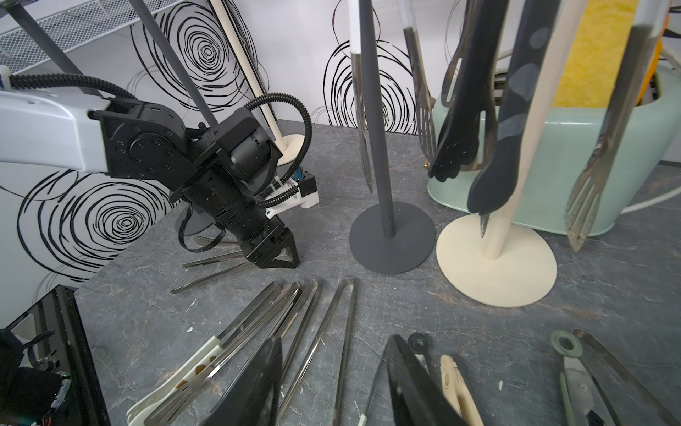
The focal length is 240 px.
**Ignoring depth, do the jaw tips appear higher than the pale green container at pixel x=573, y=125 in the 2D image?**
no

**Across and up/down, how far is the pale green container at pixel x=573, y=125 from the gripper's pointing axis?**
236 mm to the right, 55 mm up

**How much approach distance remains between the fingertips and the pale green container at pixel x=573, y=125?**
186 mm

